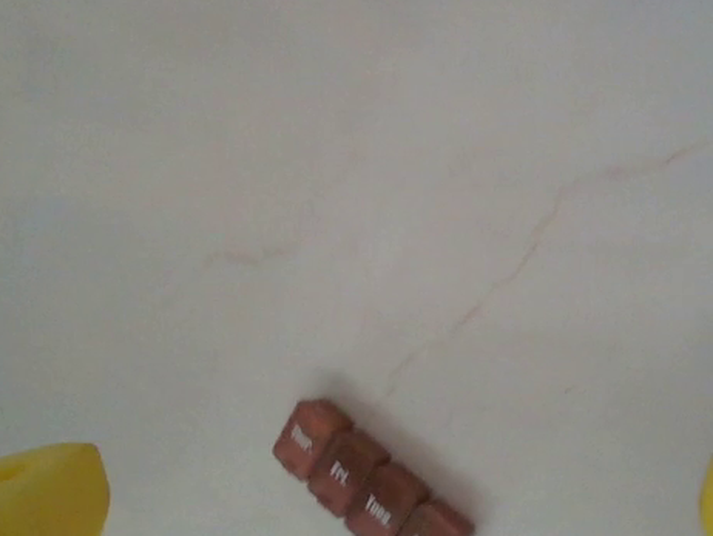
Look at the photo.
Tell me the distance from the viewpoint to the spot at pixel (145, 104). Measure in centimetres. 46.2cm
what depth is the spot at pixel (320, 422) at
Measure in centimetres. 33.1cm
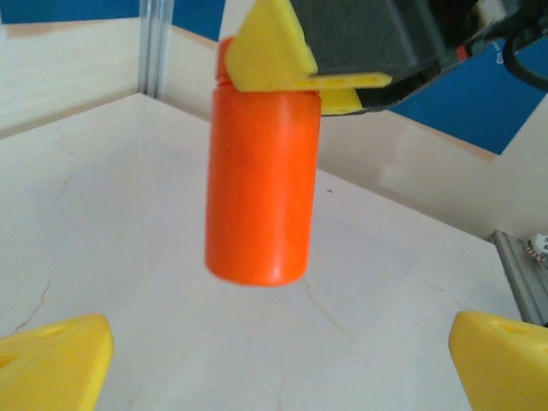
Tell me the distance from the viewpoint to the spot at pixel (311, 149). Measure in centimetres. 15.0cm
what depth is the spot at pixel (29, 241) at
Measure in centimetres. 31.9cm
